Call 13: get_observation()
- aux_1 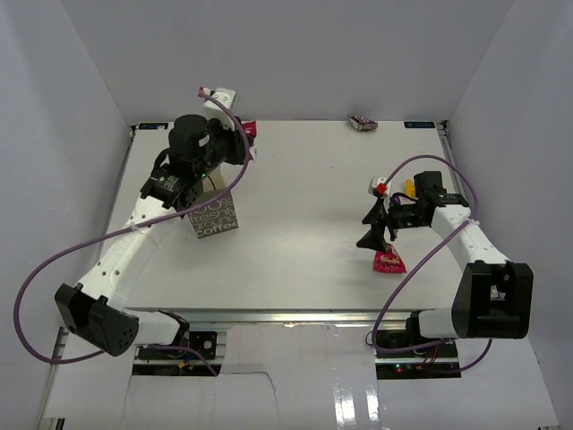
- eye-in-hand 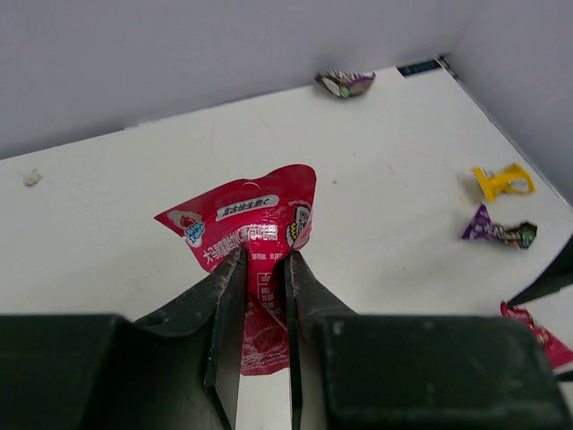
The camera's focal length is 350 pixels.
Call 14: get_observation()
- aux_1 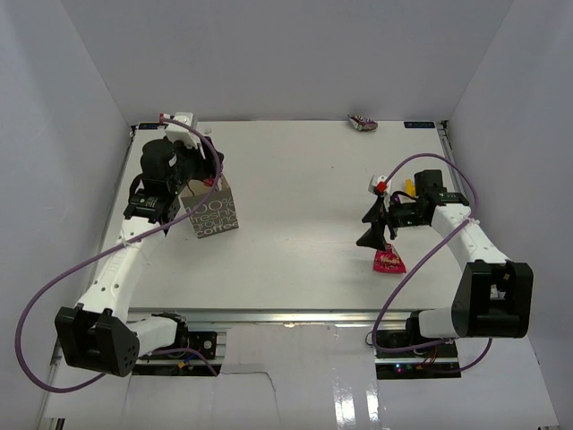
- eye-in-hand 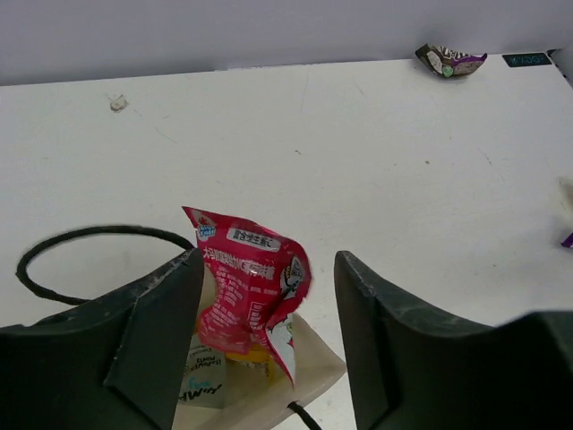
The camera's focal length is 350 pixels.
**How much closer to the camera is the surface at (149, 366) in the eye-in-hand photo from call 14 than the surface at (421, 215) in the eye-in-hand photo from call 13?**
49.4 cm

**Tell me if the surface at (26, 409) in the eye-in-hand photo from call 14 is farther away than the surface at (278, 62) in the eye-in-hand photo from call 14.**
no

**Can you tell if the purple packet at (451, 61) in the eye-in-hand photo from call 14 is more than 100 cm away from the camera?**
no

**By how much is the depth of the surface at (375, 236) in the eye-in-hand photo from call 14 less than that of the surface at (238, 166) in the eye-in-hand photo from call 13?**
10.6 cm

